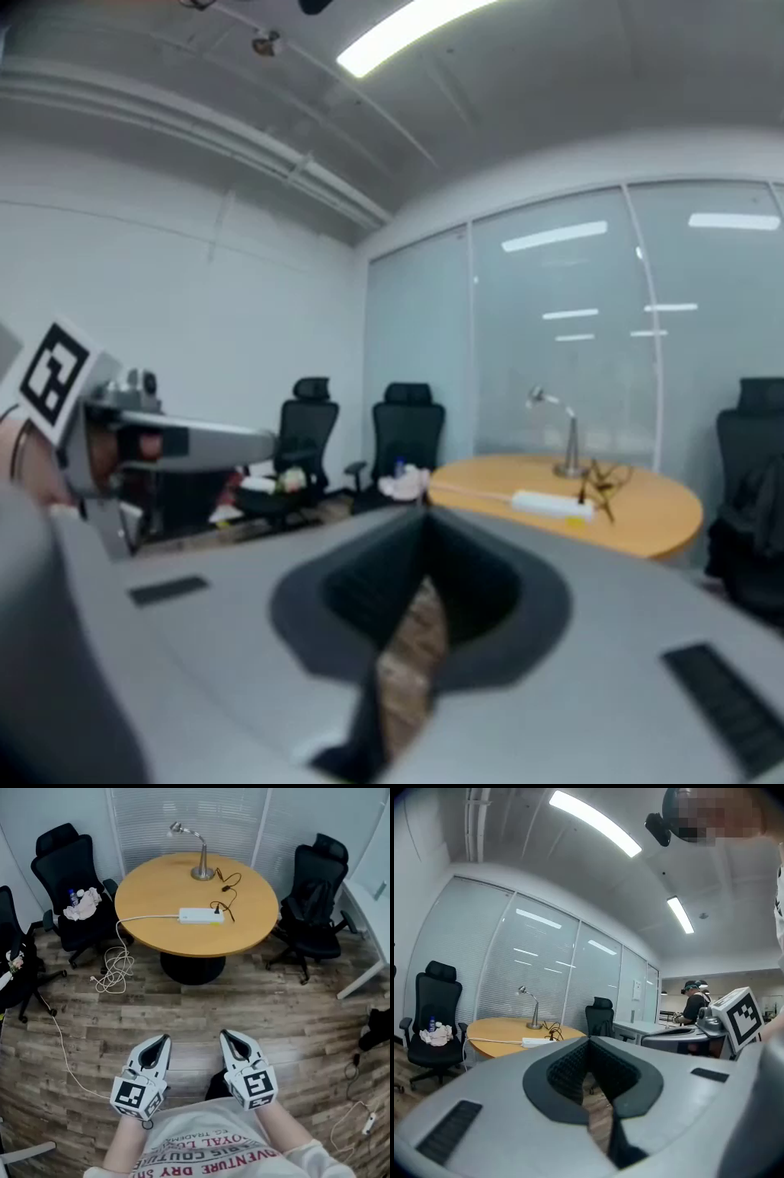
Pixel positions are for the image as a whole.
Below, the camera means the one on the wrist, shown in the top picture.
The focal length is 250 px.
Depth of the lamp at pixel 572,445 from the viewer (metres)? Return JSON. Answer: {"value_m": 0.85}
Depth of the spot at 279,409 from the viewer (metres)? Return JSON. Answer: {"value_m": 1.89}
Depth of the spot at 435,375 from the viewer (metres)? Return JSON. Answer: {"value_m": 1.78}
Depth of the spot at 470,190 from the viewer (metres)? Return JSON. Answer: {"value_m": 1.55}
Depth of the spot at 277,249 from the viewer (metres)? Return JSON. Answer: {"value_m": 1.90}
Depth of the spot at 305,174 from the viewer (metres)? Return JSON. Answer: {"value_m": 1.58}
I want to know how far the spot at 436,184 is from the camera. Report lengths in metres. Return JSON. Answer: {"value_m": 1.76}
